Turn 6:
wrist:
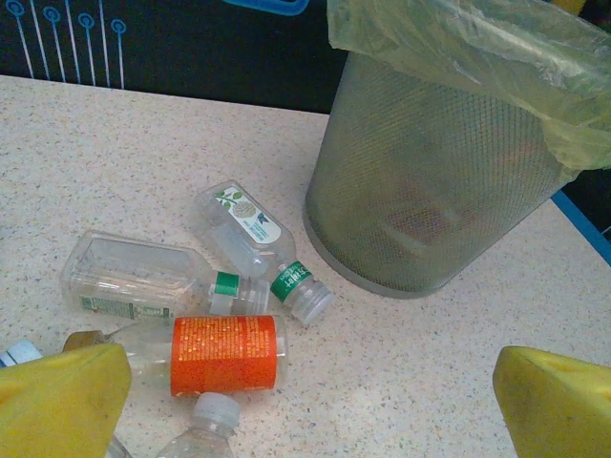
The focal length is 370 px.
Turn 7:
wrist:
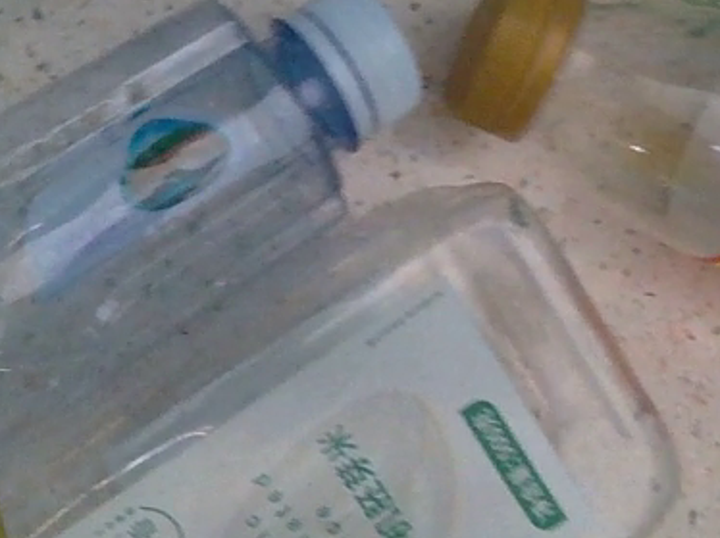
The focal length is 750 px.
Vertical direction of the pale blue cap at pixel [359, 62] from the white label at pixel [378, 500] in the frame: up
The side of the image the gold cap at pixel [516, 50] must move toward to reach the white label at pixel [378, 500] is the left.
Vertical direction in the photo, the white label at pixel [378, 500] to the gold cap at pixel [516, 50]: up.
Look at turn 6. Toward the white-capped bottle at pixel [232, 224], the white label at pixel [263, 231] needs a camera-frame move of 3.0 centimeters left, 0.6 centimeters up and 0.1 centimeters back.
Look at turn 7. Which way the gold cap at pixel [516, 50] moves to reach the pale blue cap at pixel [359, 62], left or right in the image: left.
